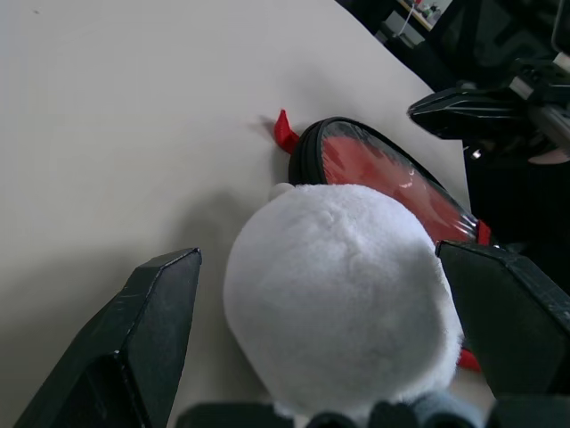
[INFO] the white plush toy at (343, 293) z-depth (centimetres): 9.2
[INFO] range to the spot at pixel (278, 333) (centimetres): 9.4
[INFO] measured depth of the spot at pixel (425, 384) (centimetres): 8.4
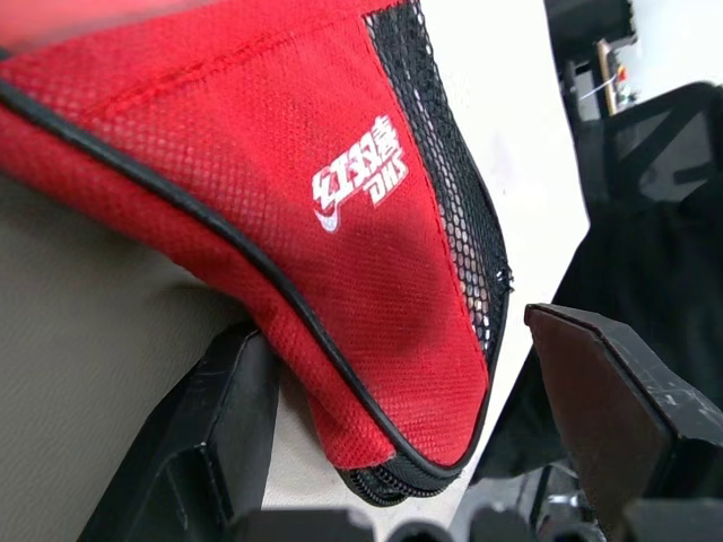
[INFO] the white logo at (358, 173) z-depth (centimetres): 10.5
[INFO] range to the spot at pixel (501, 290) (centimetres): 17.7
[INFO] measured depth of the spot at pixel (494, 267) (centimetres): 17.5
